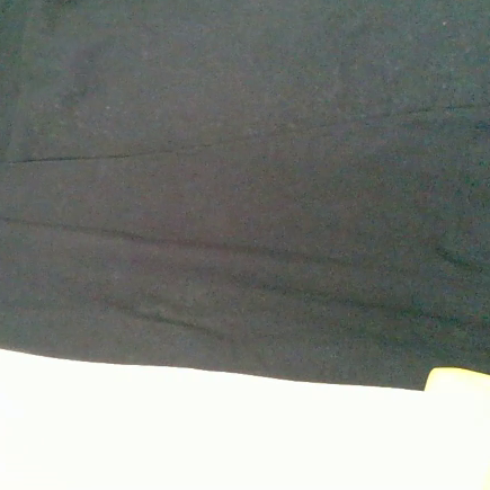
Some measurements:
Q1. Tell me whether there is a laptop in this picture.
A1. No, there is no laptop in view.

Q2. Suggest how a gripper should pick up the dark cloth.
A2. Pinch a fold and lift gently.

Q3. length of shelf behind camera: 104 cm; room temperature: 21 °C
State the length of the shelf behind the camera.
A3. 104 cm

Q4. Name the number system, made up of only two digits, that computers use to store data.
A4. Binary

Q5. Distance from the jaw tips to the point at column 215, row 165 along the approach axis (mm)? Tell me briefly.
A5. Roughly 203mm.

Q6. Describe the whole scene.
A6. A dark, wrinkled piece of fabric fills most of the view. Below it is a bright white, overexposed area, with a small yellowish object at the lower right edge.

